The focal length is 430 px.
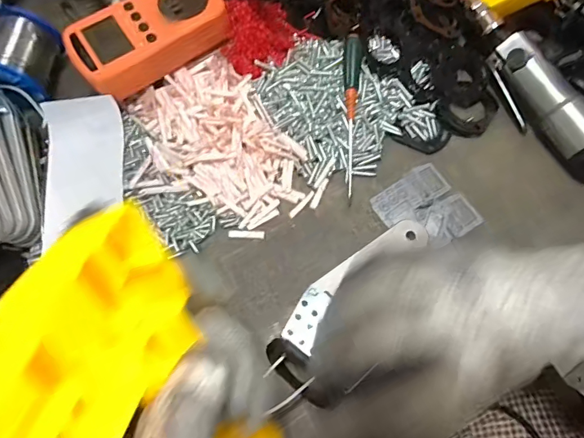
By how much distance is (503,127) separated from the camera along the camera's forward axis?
0.378 meters

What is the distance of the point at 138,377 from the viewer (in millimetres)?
170

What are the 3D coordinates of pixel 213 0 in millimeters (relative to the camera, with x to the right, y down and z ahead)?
(-66, -186, 362)

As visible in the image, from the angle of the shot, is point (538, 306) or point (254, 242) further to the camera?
point (254, 242)

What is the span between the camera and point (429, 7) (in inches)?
15.50

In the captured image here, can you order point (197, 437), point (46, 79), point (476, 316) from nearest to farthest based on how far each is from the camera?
1. point (197, 437)
2. point (476, 316)
3. point (46, 79)

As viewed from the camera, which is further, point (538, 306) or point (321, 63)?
point (321, 63)

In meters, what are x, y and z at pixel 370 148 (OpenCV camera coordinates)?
(0.071, -0.064, 0.373)

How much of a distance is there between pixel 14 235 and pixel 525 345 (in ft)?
1.128

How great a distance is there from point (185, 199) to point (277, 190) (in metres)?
0.076

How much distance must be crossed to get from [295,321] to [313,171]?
132mm

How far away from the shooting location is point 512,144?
1.223 feet

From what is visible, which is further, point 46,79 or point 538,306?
point 46,79

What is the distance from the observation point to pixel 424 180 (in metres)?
0.365

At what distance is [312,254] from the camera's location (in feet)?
1.160

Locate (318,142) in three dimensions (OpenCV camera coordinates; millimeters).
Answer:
(24, -68, 371)

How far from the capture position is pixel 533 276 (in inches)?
8.70

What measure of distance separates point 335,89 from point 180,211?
0.170m

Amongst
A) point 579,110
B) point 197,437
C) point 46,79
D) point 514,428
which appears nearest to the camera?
point 197,437

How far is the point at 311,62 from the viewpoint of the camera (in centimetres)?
38.4

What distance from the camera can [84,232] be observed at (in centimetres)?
16.6

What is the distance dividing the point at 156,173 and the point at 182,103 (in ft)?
0.209

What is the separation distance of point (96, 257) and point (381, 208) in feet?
0.801
